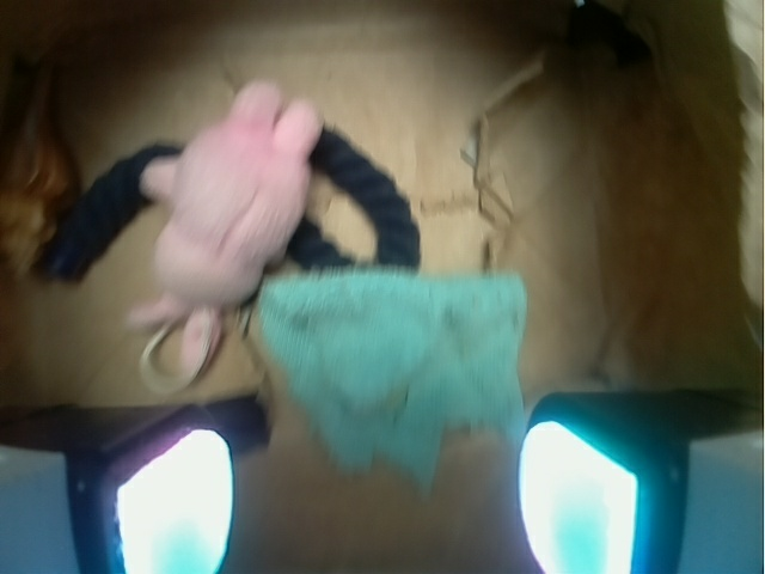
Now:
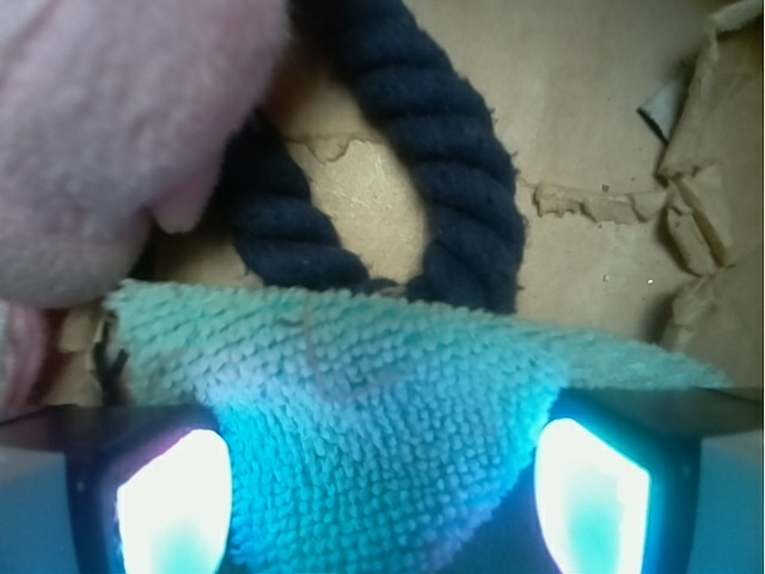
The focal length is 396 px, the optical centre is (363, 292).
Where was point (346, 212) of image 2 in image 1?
[337, 233]
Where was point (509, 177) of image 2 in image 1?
[407, 207]
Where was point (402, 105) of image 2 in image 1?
[354, 184]
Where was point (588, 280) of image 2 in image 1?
[452, 239]
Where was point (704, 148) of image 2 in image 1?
[495, 165]
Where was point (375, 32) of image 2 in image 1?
[336, 153]
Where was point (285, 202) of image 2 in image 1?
[314, 236]
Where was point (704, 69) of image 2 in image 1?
[486, 130]
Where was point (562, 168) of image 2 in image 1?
[430, 190]
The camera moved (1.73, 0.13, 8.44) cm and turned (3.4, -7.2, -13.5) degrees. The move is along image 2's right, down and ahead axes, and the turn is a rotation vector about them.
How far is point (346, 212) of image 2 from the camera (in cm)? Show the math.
In image 1: (337, 233)
Lens distortion: small
With the camera's turn undone = (337, 233) rotated by (-3.4, 7.2, 13.5) degrees = (398, 258)
Disparity in x = 398 - 346 = 52 px
Pixels from centre = 398 - 363 = 35 px
Depth = (focal length × move right - pixels from centre × move ahead) / disparity = (396 × 1.73 - 35 × 8.44) / 52 = (685.08 - 295.4) / 52 = 389.68 / 52 = 7.5 cm
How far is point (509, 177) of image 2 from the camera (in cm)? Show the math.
In image 1: (407, 207)
Lens distortion: small
With the camera's turn undone = (407, 207) rotated by (-3.4, 7.2, 13.5) degrees = (474, 248)
Disparity in y = 248 - 177 = 71 px
Pixels from centre = 248 - 292 = -44 px
Depth = (focal length × move down - pixels from centre × move ahead) / disparity = (396 × 0.13 - (-44) × 8.44) / 71 = (51.48 - (-371.36)) / 71 = 422.84 / 71 = 6.0 cm
